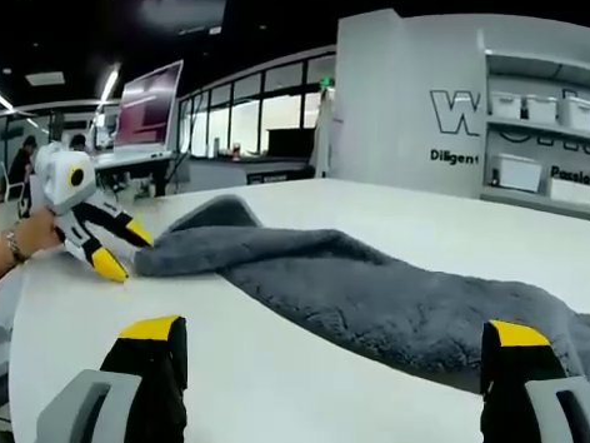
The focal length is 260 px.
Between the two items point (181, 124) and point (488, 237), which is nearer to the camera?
point (488, 237)

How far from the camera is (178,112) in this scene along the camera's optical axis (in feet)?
20.189

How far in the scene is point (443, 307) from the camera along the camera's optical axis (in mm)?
194

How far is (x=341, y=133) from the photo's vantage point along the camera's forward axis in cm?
291.8

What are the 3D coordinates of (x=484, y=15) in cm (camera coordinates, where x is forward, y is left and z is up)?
(157.4, -189.2, 214.2)

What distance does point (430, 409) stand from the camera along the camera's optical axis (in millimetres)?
117

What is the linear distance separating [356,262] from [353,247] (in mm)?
18

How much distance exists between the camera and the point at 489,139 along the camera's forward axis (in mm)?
1944

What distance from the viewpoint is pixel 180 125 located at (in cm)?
633.2

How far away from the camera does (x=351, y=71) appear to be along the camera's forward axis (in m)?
2.669

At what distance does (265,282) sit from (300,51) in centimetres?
454.6

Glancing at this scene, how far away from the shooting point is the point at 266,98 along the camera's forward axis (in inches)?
181.57

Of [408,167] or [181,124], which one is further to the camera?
[181,124]

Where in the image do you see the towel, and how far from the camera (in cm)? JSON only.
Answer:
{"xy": [415, 310], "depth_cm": 19.8}

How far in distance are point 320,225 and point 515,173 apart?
205.1cm

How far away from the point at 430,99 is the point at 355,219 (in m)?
2.456

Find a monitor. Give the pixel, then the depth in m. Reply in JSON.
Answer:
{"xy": [150, 110], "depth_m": 0.614}

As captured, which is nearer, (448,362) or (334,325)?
(448,362)

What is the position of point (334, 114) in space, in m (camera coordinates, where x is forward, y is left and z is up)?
(2.779, -0.423, 1.197)
